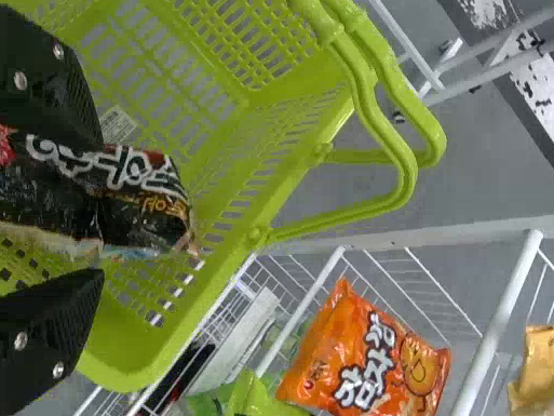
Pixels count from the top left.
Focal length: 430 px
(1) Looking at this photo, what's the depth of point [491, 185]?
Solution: ~1948 mm.
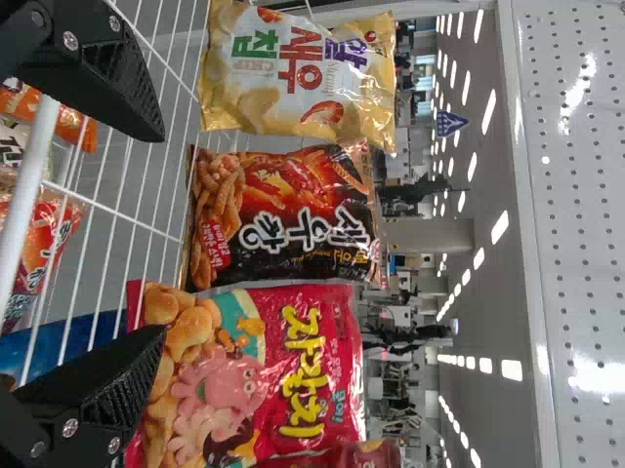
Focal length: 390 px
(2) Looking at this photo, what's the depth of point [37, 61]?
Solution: ~109 mm.
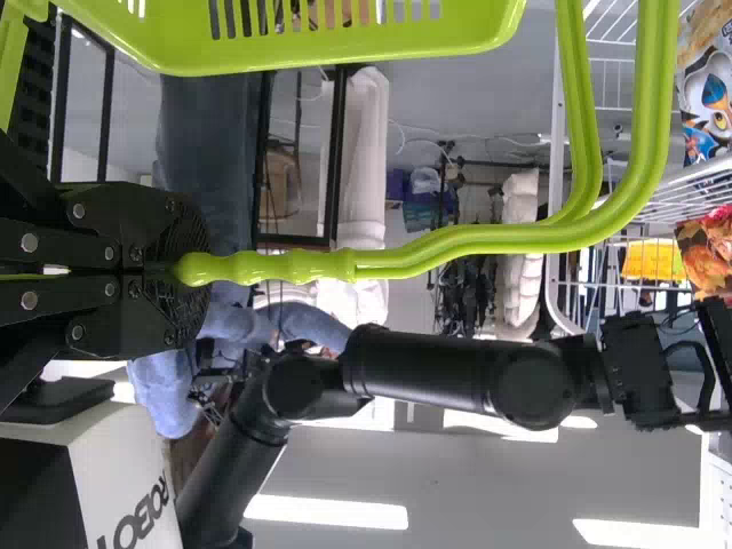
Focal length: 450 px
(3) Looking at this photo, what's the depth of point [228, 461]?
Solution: ~495 mm.
